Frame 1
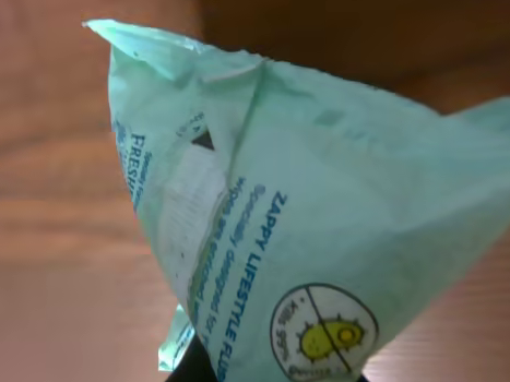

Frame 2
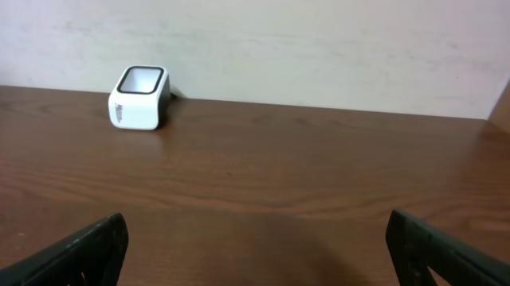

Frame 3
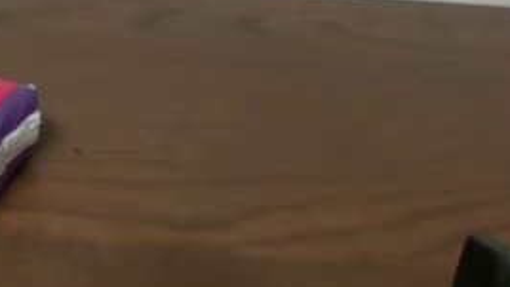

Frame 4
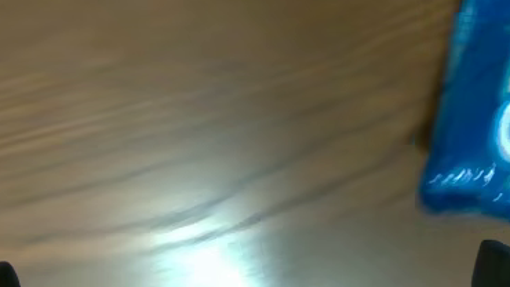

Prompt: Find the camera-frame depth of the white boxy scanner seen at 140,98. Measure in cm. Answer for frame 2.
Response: About 44.4 centimeters.

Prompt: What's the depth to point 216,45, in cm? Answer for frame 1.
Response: About 11.0 centimeters.

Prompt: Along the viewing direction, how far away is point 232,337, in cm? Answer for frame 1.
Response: About 6.5 centimeters.

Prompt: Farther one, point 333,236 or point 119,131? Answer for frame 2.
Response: Point 119,131.

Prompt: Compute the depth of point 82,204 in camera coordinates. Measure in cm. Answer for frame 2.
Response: About 31.3 centimeters.

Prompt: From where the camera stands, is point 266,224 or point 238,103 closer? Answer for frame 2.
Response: Point 266,224.

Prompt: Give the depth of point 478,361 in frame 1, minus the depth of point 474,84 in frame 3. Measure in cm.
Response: -37.0 centimeters.

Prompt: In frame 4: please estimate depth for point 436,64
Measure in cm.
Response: About 22.8 centimeters.

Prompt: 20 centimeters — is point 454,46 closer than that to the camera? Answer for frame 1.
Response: Yes.

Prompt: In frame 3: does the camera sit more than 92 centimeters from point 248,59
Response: No.

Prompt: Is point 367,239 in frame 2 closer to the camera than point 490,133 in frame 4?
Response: No.

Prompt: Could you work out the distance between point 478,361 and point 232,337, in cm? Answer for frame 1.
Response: About 12.5 centimeters.

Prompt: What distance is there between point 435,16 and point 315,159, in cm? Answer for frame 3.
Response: About 27.8 centimeters.

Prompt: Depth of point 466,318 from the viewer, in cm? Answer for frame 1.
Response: About 13.3 centimeters.

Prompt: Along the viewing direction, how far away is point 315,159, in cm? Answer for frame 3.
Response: About 40.1 centimeters.

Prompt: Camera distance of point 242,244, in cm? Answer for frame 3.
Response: About 33.2 centimeters.

